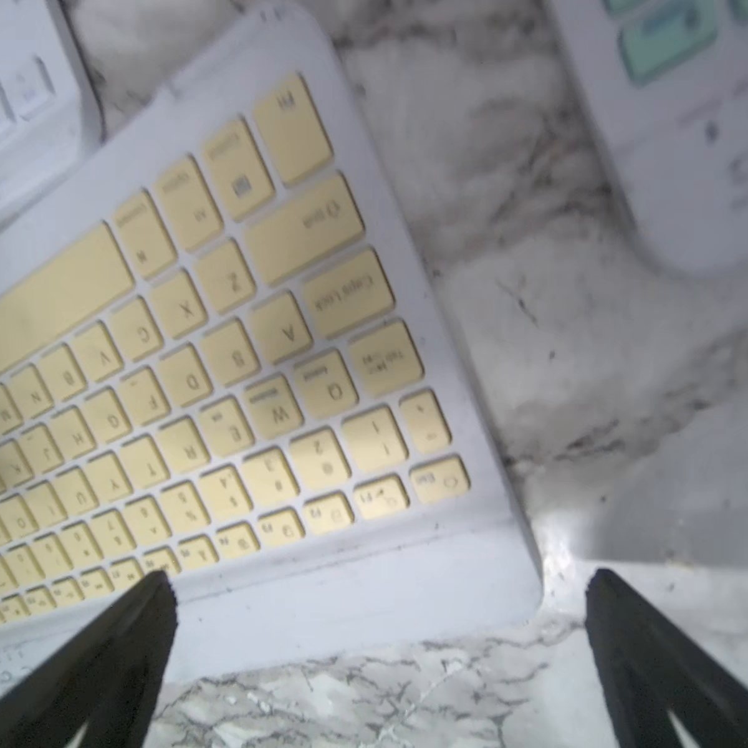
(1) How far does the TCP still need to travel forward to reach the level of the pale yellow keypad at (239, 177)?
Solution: about 0.054 m
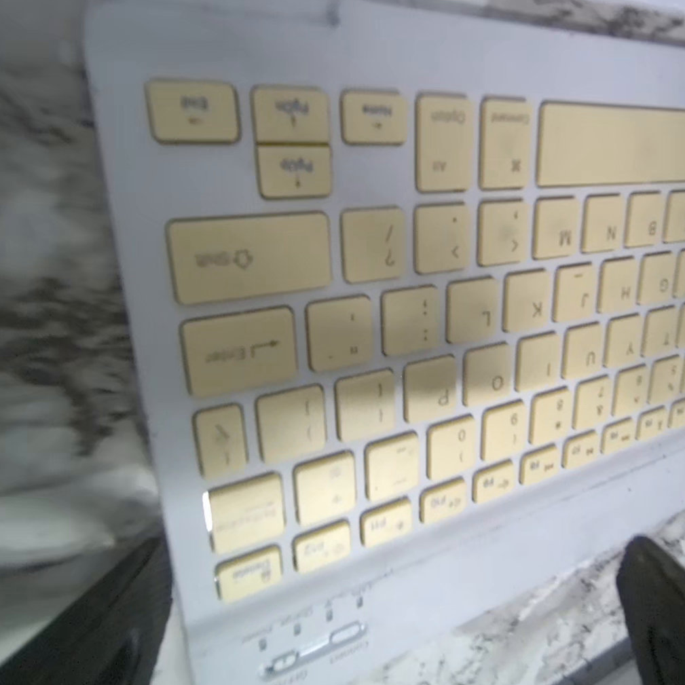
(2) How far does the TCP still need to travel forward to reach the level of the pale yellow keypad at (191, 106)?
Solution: about 0.019 m
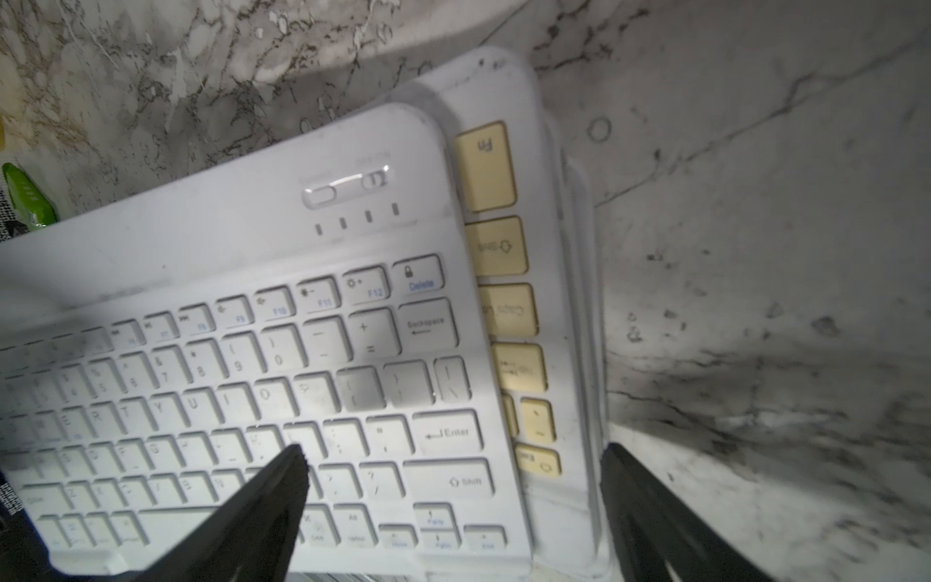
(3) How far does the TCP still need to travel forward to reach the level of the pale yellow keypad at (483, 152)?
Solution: about 0.020 m
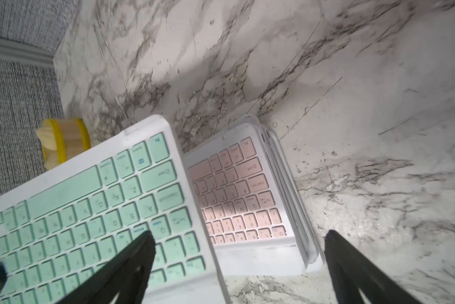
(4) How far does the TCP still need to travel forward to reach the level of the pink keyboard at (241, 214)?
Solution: about 0.084 m
